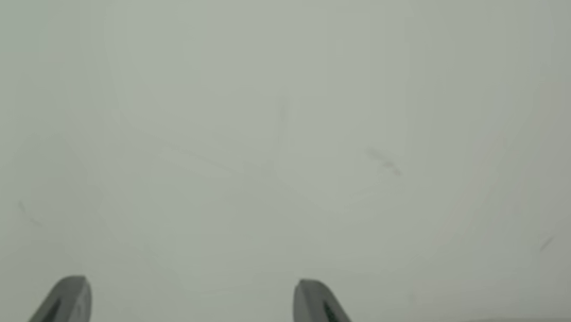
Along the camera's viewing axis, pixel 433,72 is 21.0 inches out.
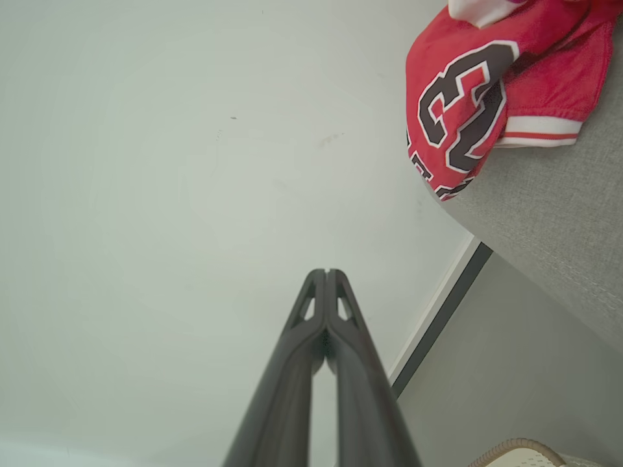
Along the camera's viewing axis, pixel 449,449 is 24.6 inches out.
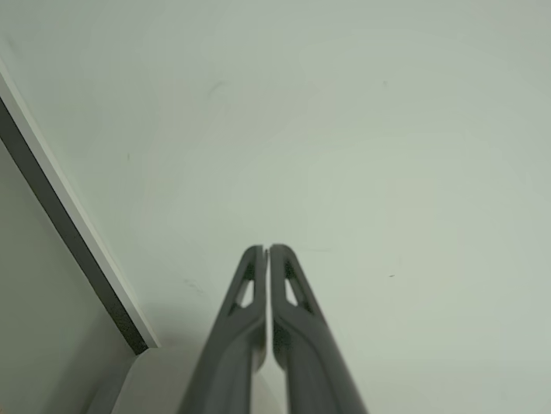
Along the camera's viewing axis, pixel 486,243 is 27.0 inches out.
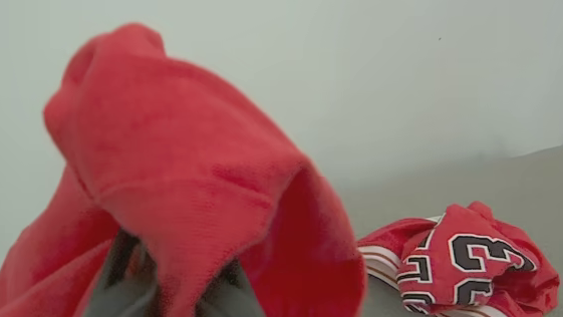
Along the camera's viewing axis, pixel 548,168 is 37.5 inches out.
